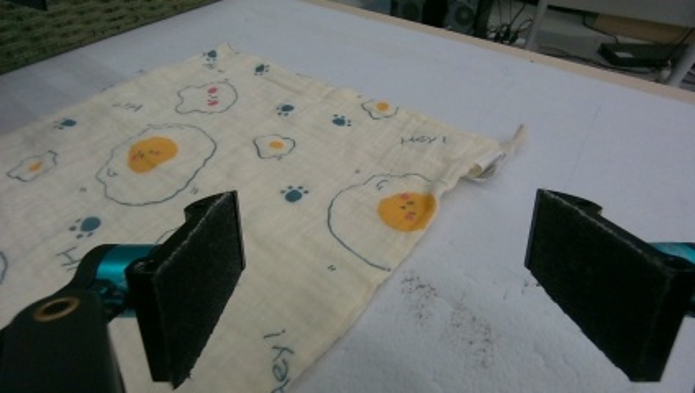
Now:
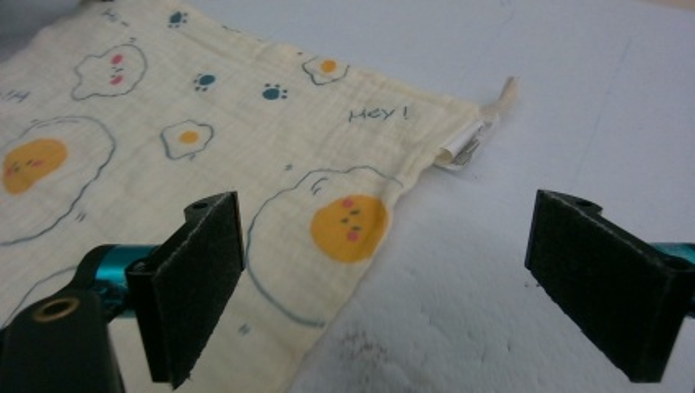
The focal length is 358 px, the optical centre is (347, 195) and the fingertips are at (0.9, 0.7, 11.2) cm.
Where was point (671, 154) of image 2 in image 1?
[633, 181]
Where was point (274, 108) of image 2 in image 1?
[342, 132]
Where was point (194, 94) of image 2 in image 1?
[277, 117]
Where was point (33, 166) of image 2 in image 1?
[154, 154]
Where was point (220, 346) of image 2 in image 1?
[314, 277]
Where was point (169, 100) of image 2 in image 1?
[257, 120]
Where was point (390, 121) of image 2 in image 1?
[433, 144]
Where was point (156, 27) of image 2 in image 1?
[245, 74]
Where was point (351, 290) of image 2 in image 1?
[409, 250]
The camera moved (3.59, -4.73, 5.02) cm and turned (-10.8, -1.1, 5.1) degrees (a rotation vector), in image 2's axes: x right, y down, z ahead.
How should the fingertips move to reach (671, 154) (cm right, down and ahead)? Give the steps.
In image 1: (633, 181)
Lens distortion: small
With the camera's turn undone = (633, 181) rotated by (10.8, 1.1, -5.1) degrees = (649, 84)
Disparity in y = 84 − 154 = -70 px
Pixels from centre = 84 − 195 = -111 px
Depth = (focal length × move down − pixels from centre × move ahead) / disparity = (358 × (-4.73) − (-111) × 5.02) / (-70) = (-1693.34 − (-557.22)) / (-70) = -1136.12 / (-70) = 16.2 cm
Right of the camera = (x − centre x) × depth / focal length = (671 − 347) × 16.2 / 358 = 14.7 cm
Down from the camera = (y − centre y) × depth / focal length = (154 − 195) × 16.2 / 358 = -1.9 cm
Offset = (right, down, depth) − fingertips = (14.7, -1.9, 16.2) − (0.9, 0.7, 11.2) = (13.8, -2.6, 5.0) cm
Would closing now pinch that exact spot? no
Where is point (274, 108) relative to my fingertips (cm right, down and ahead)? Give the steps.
In image 1: (342, 132)
Lens distortion: small
With the camera's turn undone = (342, 132) rotated by (10.8, 1.1, -5.1) degrees = (340, 60)
Disparity in x = 340 − 274 = 66 px
Pixels from centre = 340 − 347 = -7 px
Depth = (focal length × move right − pixels from centre × move ahead) / disparity = (358 × 3.59 − (-7) × 5.02) / 66 = (1285.22 − (-35.14)) / 66 = 1320.36 / 66 = 20.0 cm
Right of the camera = (x − centre x) × depth / focal length = (274 − 347) × 20.0 / 358 = -4.1 cm
Down from the camera = (y − centre y) × depth / focal length = (108 − 195) × 20.0 / 358 = -4.9 cm
Offset = (right, down, depth) − fingertips = (-4.1, -4.9, 20.0) − (0.9, 0.7, 11.2) = (-5.0, -5.6, 8.8) cm
Would closing now pinch that exact spot? no
